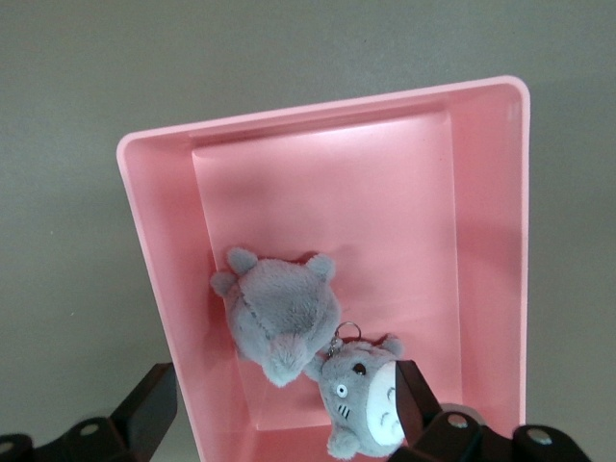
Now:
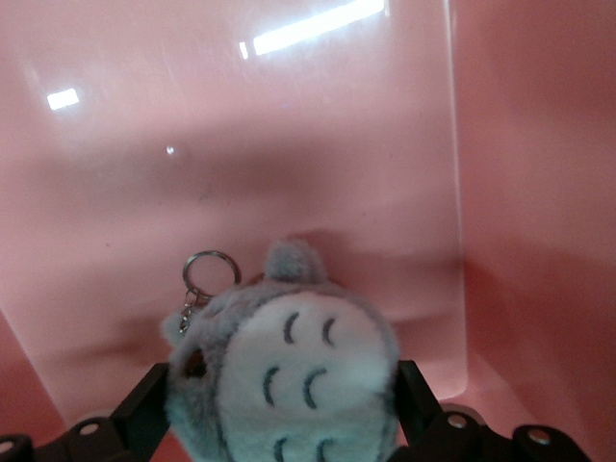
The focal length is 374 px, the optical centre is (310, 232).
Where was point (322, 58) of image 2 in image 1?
[404, 256]
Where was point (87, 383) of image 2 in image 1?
[268, 392]
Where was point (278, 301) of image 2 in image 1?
[386, 358]
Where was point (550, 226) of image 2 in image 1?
[490, 338]
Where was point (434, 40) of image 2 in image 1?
[450, 252]
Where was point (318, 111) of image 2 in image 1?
[400, 275]
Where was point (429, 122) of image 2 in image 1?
[447, 282]
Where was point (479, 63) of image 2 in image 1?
[468, 270]
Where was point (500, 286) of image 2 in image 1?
[476, 355]
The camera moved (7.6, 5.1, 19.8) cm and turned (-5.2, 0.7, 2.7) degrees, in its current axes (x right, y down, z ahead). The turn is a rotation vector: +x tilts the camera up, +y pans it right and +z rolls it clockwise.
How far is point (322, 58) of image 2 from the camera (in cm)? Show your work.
Same point in image 1: (404, 256)
Lens distortion: small
With the camera's turn undone = (404, 256) rotated by (5.2, -0.7, -2.7) degrees = (399, 218)
Disparity in y = 218 − 58 = 160 px
Pixels from centre = 218 − 232 = -14 px
Depth = (focal length × move down − pixels from centre × move ahead) ÷ disparity = (374 × 5.1 − (-14) × 19.8) ÷ 160 = (1907.4 − (-277.2)) ÷ 160 = 2184.6 ÷ 160 = 13.7 cm
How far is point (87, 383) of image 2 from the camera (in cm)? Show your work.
Same point in image 1: (268, 392)
Lens distortion: small
With the camera's turn undone = (268, 392) rotated by (5.2, -0.7, -2.7) degrees = (271, 355)
Disparity in x = 271 − 87 = 184 px
Pixels from centre = 271 − 310 = -39 px
Depth = (focal length × move right − pixels from centre × move ahead) ÷ disparity = (374 × 7.6 − (-39) × 19.8) ÷ 184 = (2842.4 − (-772.2)) ÷ 184 = 3614.6 ÷ 184 = 19.6 cm
